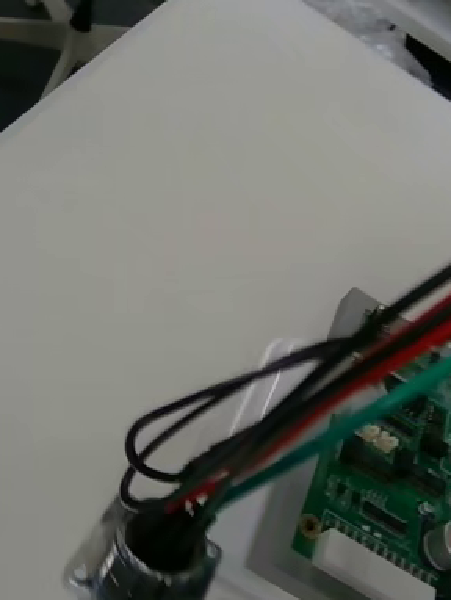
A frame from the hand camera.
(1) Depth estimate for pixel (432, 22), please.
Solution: About 2452 mm
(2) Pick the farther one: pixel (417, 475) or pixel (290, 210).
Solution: Pixel (290, 210)
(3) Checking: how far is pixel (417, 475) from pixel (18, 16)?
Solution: About 1877 mm
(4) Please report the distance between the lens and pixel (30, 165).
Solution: About 477 mm
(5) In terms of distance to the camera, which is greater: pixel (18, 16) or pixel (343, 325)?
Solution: Pixel (18, 16)
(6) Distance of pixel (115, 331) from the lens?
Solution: About 424 mm
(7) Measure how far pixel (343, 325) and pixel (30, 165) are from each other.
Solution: About 289 mm
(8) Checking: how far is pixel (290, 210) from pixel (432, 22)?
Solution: About 2283 mm
